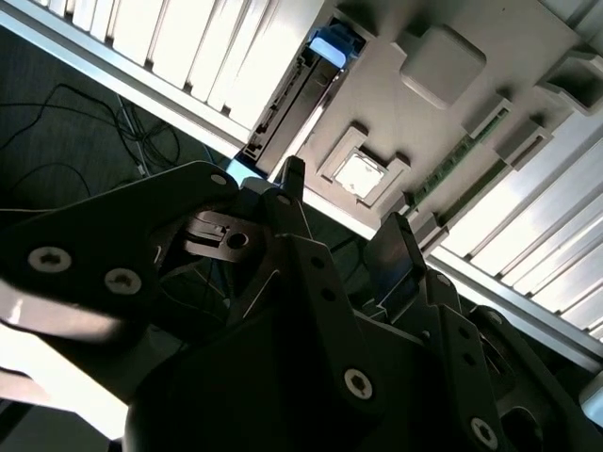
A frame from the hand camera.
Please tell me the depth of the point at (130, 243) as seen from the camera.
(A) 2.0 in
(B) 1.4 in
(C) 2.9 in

(C)

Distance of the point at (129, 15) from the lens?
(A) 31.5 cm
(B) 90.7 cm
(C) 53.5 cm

(A)

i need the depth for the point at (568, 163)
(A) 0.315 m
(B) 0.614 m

(A)

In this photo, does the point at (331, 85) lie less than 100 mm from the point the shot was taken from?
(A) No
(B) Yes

(A)

